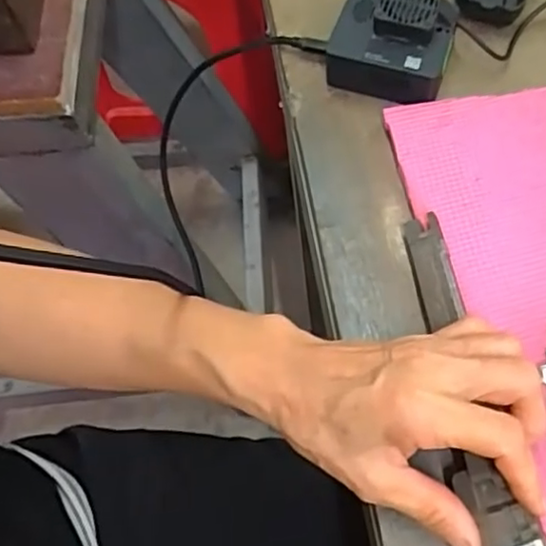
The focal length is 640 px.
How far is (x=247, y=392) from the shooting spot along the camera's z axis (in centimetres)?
31.5

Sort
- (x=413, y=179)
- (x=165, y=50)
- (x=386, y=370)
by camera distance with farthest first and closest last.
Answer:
(x=165, y=50), (x=413, y=179), (x=386, y=370)

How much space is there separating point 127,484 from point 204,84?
549mm

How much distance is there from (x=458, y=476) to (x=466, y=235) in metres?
0.14

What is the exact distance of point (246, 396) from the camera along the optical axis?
31.5cm

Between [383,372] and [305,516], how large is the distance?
12.04 inches

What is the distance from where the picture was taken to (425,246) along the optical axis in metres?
0.36

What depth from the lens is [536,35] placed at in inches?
17.03

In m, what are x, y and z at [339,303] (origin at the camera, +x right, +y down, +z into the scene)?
(0.039, 0.018, 0.372)

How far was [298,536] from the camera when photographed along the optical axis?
55.1cm

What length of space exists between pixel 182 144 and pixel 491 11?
70.3 cm

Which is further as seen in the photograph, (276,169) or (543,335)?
(276,169)

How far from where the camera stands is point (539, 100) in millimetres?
394

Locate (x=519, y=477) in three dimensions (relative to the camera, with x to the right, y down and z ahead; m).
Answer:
(0.107, 0.089, 0.272)

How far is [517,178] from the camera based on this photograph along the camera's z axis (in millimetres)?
374

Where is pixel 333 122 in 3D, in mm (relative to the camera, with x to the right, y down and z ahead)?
(41, -102, 424)

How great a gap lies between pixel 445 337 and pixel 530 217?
108mm

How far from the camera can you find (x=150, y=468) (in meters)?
0.55

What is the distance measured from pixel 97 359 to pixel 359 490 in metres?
0.15

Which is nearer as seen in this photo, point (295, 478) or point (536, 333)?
point (536, 333)

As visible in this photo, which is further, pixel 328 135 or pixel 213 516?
pixel 213 516

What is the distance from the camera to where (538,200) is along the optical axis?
0.37m

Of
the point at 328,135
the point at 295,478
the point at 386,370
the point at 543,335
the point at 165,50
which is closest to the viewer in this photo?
the point at 386,370
